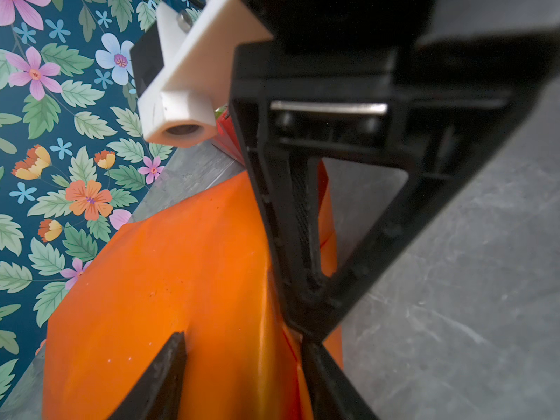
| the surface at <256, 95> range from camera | 2.5 inches. |
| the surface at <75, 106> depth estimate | 15.3 inches. |
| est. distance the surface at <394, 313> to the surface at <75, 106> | 22.2 inches. |
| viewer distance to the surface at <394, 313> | 5.3 inches. |
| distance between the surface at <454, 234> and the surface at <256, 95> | 5.3 inches. |
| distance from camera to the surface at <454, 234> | 5.6 inches. |
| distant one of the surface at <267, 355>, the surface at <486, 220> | The surface at <486, 220>. |
